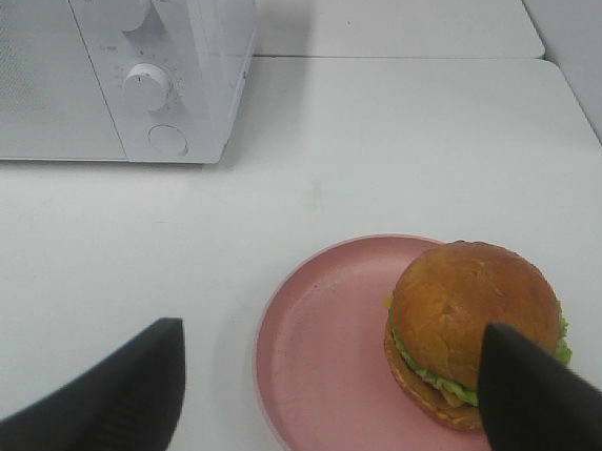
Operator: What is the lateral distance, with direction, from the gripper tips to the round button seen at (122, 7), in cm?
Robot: Best guess: 15.4 cm to the left.
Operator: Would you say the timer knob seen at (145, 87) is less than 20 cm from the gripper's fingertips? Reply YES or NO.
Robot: NO
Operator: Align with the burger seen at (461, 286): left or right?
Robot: Right for the burger seen at (461, 286).
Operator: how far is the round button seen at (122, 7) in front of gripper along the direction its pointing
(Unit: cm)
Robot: Roughly 33.1 cm.
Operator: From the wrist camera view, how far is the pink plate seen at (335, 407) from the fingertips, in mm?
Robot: 261 mm in a straight line.
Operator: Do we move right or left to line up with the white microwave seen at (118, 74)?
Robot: Left!
